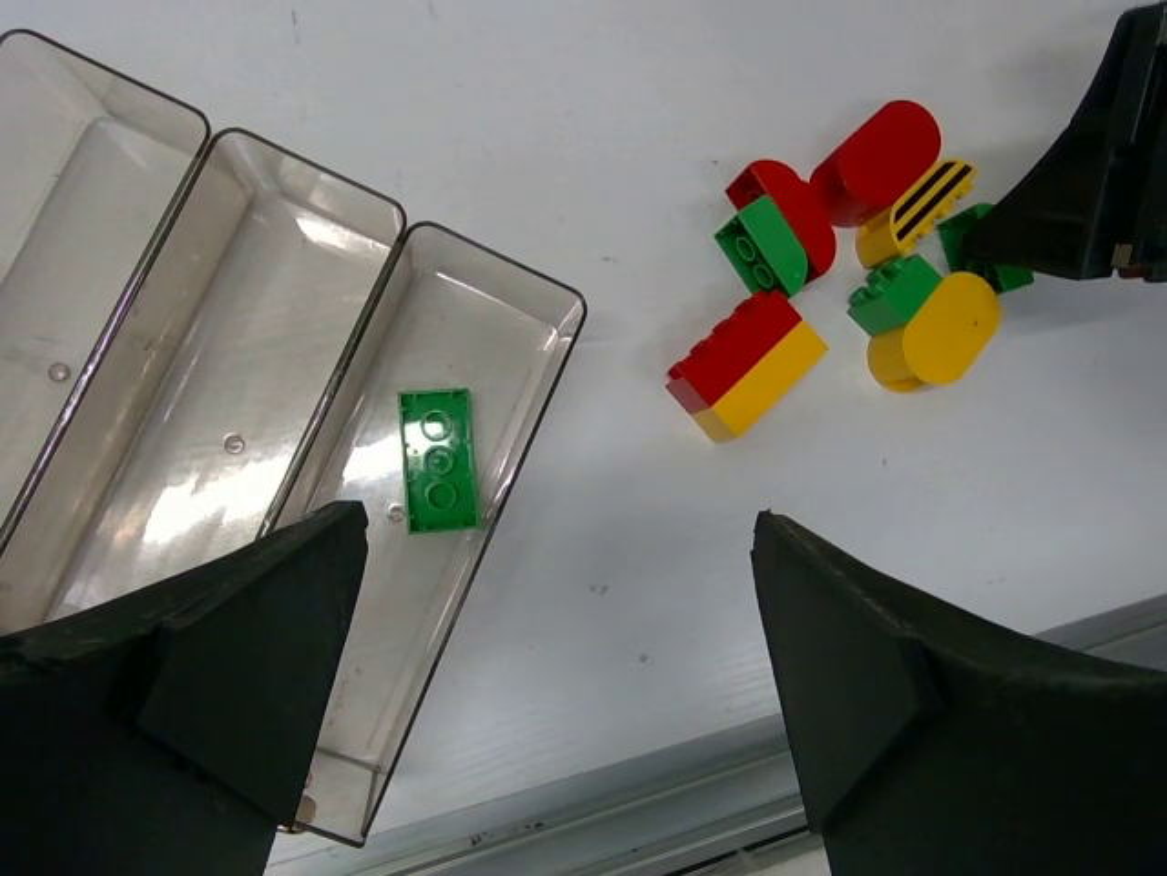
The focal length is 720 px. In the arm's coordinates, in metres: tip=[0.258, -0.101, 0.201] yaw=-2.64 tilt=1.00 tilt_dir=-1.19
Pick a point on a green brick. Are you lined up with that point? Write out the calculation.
Green brick: at (434, 415)
Where the gripper would land, going straight down: (496, 521)
Gap right in the picture ≈ -0.029 m
Gap up in the picture ≈ 0.047 m
Picture right, in the arm's axes = (cos(yaw), sin(yaw)) = (cos(-2.64), sin(-2.64)) = (-0.877, -0.481)
Picture up, in the arm's axes = (-sin(yaw), cos(yaw)) = (0.481, -0.877)
Move = gap right × picture right + gap up × picture up = -0.029 × (-0.877, -0.481) + 0.047 × (0.481, -0.877) = (0.048, -0.027) m
Target = tip + move = (0.258, -0.101) + (0.048, -0.027) = (0.306, -0.128) m
Distance to move = √(0.048² + (-0.027)²) = 0.055 m
Lined up (within 0.02 m)? 0.055 ≥ 0.02, so no
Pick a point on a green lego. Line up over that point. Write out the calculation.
Green lego: at (759, 245)
Where the gripper would land, going straight down: (496, 521)
Gap right in the picture ≈ 0.118 m
Gap up in the picture ≈ 0.129 m
Picture right, in the arm's axes = (cos(yaw), sin(yaw)) = (cos(-2.64), sin(-2.64)) = (-0.877, -0.481)
Picture up, in the arm's axes = (-sin(yaw), cos(yaw)) = (0.481, -0.877)
Move = gap right × picture right + gap up × picture up = 0.118 × (-0.877, -0.481) + 0.129 × (0.481, -0.877) = (-0.041, -0.170) m
Target = tip + move = (0.258, -0.101) + (-0.041, -0.170) = (0.217, -0.271) m
Distance to move = √((-0.041)² + (-0.170)²) = 0.175 m
Lined up to begin with (within 0.02 m)? 0.175 ≥ 0.02, so no
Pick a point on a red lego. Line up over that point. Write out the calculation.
Red lego: at (894, 146)
Where the gripper would land, going straight down: (496, 521)
Gap right in the picture ≈ 0.189 m
Gap up in the picture ≈ 0.185 m
Picture right, in the arm's axes = (cos(yaw), sin(yaw)) = (cos(-2.64), sin(-2.64)) = (-0.877, -0.481)
Picture up, in the arm's axes = (-sin(yaw), cos(yaw)) = (0.481, -0.877)
Move = gap right × picture right + gap up × picture up = 0.189 × (-0.877, -0.481) + 0.185 × (0.481, -0.877) = (-0.077, -0.253) m
Target = tip + move = (0.258, -0.101) + (-0.077, -0.253) = (0.181, -0.354) m
Distance to move = √((-0.077)² + (-0.253)²) = 0.264 m
Lined up to begin with (within 0.02 m)? 0.264 ≥ 0.02, so no
